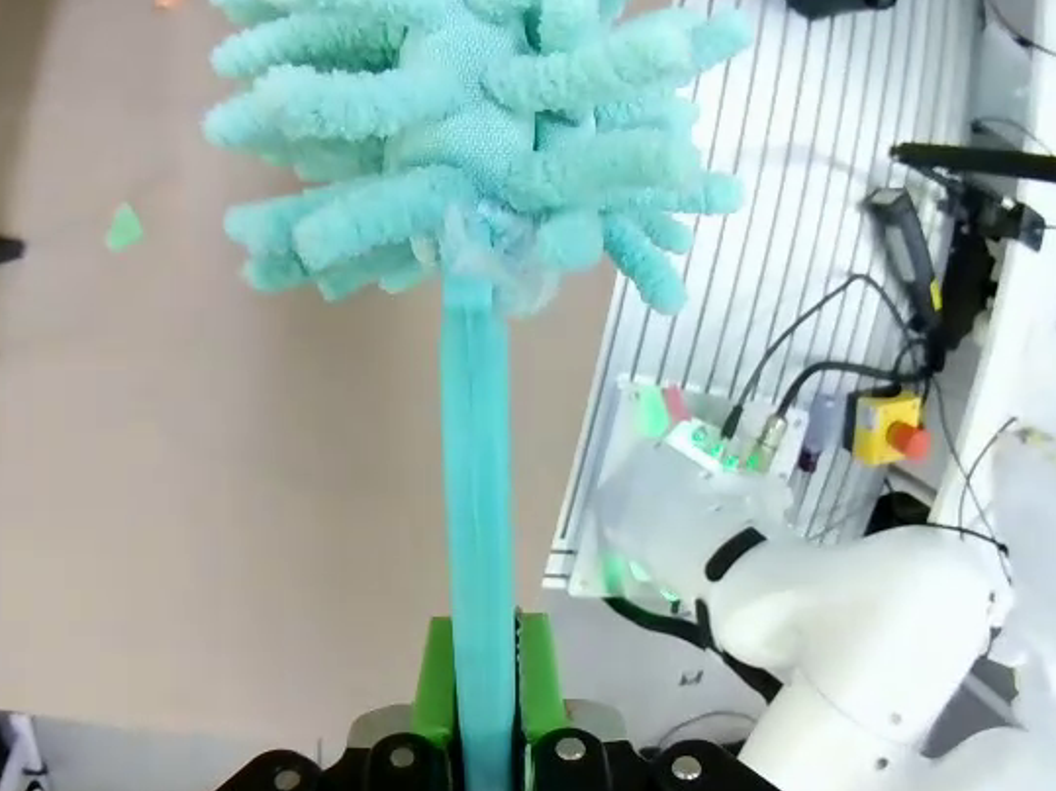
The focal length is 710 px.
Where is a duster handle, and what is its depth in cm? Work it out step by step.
Position in the image: (482, 564)
Opposite edges: (450, 599), (515, 597)
Apparent size = √((515 − 450)² + (599 − 597)²) = 65 px
Physical size ≈ 1.0 cm
Distance = focal length × physical size / apparent size = 710 × 1.0 / 65 = 10.9 cm
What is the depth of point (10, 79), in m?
0.349
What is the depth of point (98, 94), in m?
0.369
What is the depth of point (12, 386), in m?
0.430
